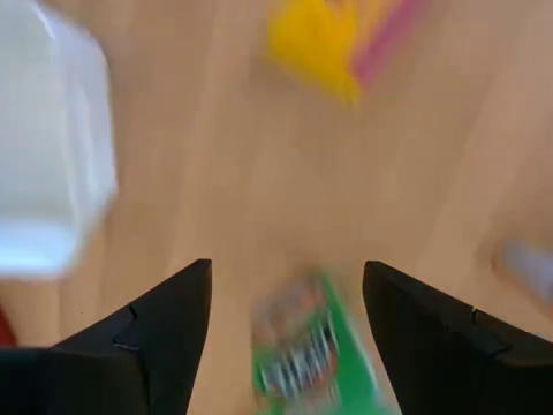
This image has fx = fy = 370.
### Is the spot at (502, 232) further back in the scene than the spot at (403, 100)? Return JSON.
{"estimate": true}

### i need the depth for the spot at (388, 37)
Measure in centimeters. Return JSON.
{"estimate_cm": 24.4}

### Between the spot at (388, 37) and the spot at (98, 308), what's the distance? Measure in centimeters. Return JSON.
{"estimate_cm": 29.7}

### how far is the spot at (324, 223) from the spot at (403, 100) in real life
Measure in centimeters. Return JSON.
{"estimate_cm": 10.1}

